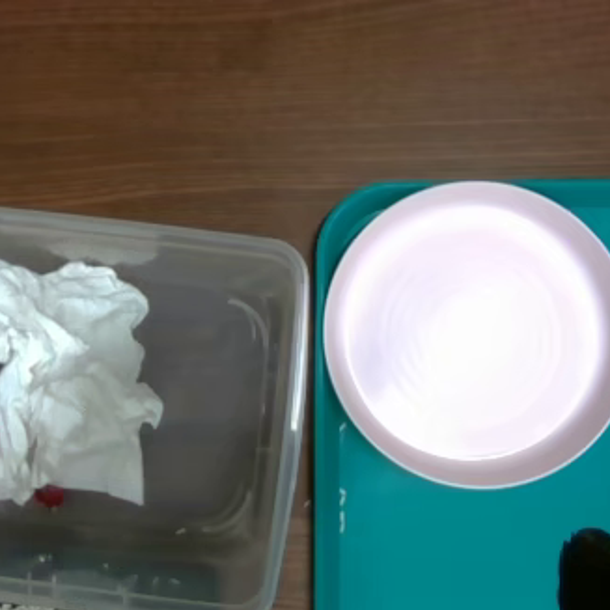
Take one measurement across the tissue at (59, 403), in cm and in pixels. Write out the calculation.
True size ≈ 12.8 cm
Edge pixels: (59, 267), (59, 487)
Size in pixels = 487 − 267 = 220 px
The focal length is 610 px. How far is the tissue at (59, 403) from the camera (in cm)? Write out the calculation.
Distance from the camera = focal length × true size ÷ size in pixels = 610 × 12.8 ÷ 220 = 35.5 cm
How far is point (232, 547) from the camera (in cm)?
37.4
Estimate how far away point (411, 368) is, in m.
0.38
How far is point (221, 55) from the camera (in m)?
0.41
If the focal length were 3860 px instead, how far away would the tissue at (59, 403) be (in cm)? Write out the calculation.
Distance from the camera = focal length × true size ÷ size in pixels = 3860 × 12.8 ÷ 220 = 224.6 cm
